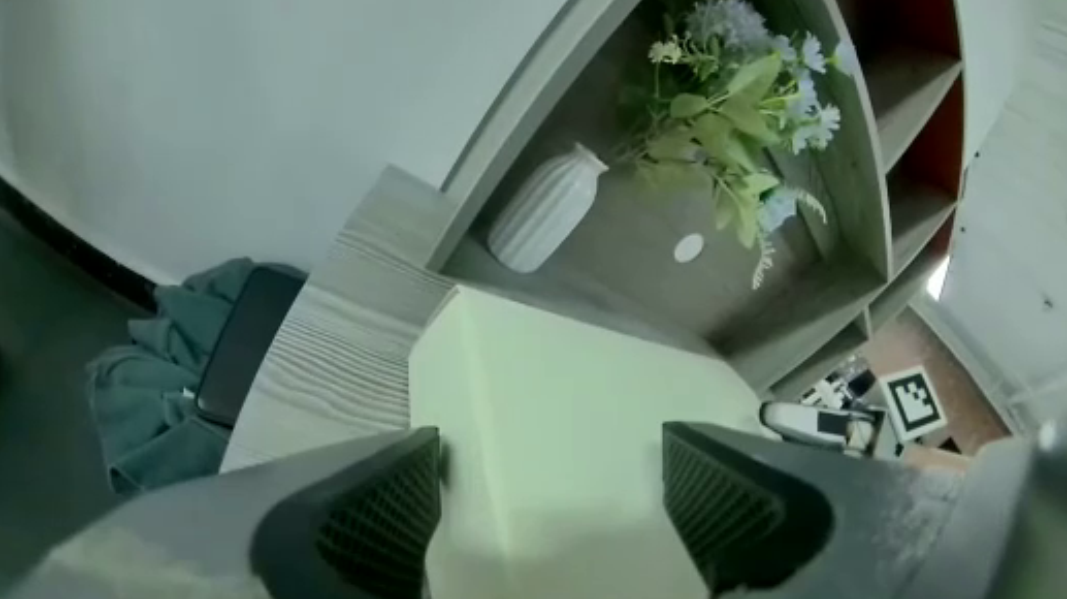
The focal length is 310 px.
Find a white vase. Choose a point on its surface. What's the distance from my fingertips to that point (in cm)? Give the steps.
Where the fingertips would meet: pixel (568, 412), depth ≈ 11.0 cm
White vase: pixel (556, 197), depth ≈ 25.8 cm
Ahead = object depth - fingertip depth = 25.8 - 11.0 = 14.8 cm
Right of the fingertips ≈ -0.1 cm
Down from the fingertips ≈ -11.4 cm
Straight-line distance = √(ahead² + right² + down²) = √(14.8² + (-0.1)² + (-11.4)²) = 18.7 cm
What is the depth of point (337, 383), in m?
0.123
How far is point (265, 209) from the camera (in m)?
0.273
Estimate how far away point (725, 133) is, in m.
0.207
